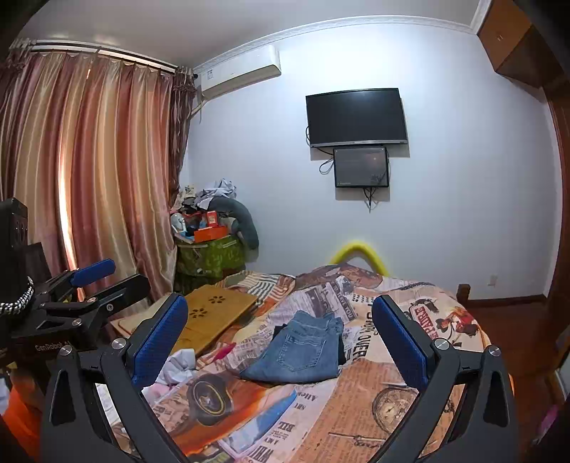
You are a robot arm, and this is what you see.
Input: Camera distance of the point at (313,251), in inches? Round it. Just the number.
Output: 70
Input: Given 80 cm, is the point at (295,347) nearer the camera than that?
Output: Yep
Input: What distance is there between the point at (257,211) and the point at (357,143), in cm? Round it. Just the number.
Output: 101
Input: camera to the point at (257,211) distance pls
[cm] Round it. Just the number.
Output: 192
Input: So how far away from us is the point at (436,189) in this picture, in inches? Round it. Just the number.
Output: 50
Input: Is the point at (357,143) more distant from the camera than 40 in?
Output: Yep
